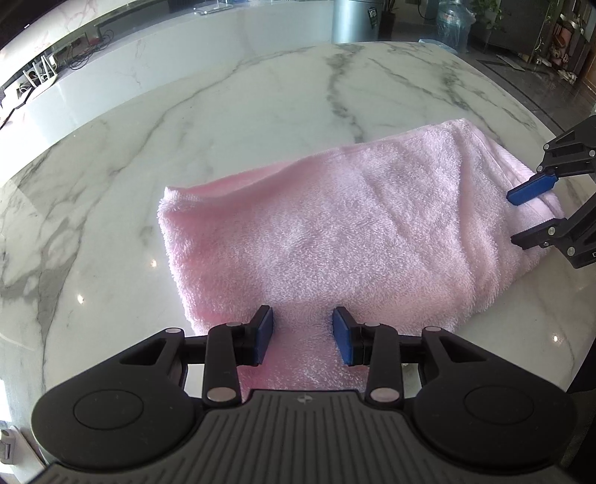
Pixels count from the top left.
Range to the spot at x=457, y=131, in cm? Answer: 24.5 centimetres
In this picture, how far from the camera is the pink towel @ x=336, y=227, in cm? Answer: 17.7 centimetres
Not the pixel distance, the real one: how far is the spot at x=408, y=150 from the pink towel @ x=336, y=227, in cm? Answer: 11.0 centimetres
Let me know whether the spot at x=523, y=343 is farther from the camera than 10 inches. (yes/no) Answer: no
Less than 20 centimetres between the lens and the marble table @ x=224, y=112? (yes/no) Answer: no
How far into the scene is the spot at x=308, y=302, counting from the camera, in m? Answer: 0.155 metres
